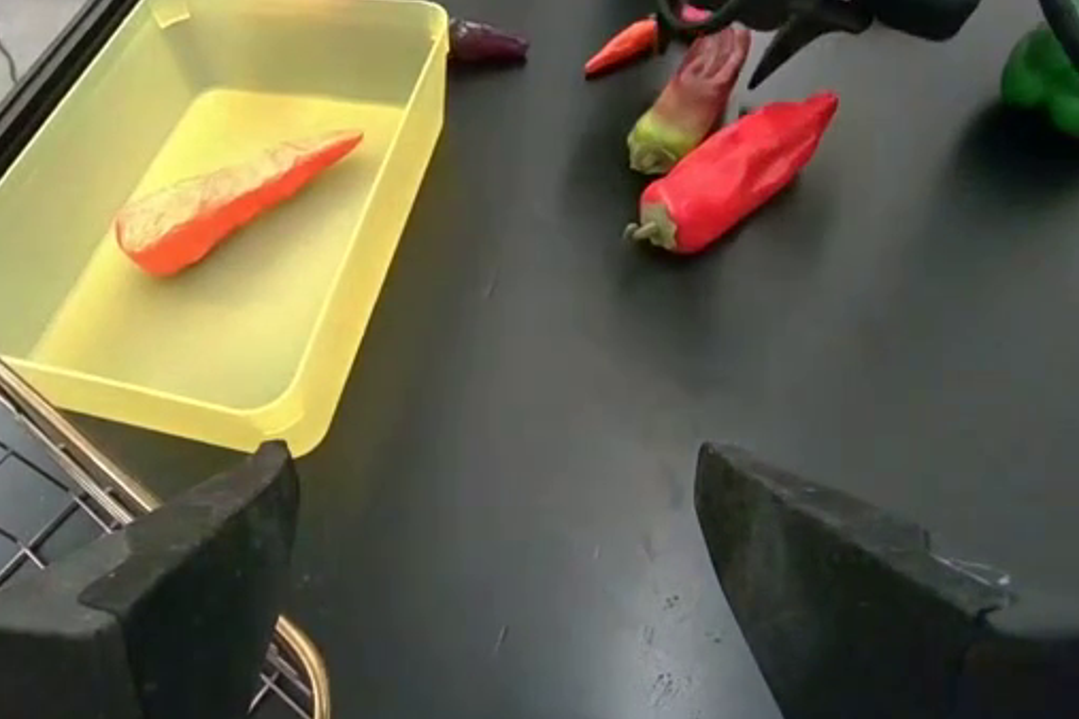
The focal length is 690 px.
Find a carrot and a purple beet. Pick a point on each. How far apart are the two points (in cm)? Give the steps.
Carrot: pixel (173, 224), depth ≈ 35.3 cm
Purple beet: pixel (482, 45), depth ≈ 43.1 cm
Difference in the image plane ≈ 20.7 cm
Depth difference = 43.1 - 35.3 = 7.8 cm
Total distance = sqrt(difference in the image plane^2 + depth difference^2) = sqrt(20.7^2 + 7.8^2) = 22.1 cm
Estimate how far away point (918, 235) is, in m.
0.343
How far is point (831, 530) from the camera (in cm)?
7.5
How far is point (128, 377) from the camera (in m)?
0.344
